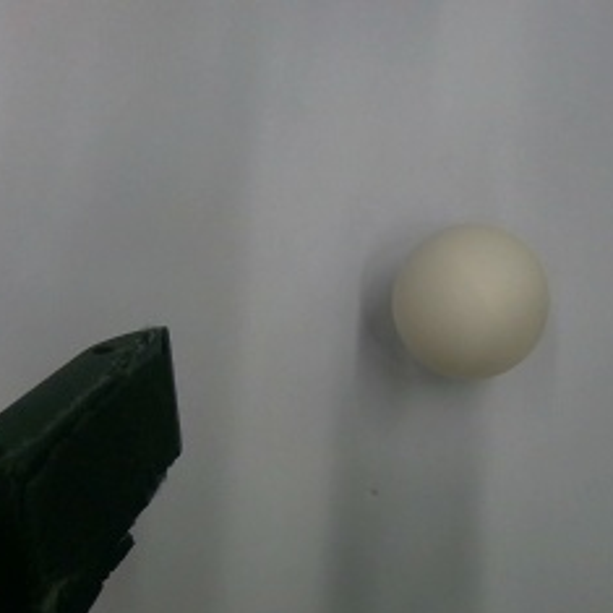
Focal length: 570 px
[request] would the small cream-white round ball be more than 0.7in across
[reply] Yes
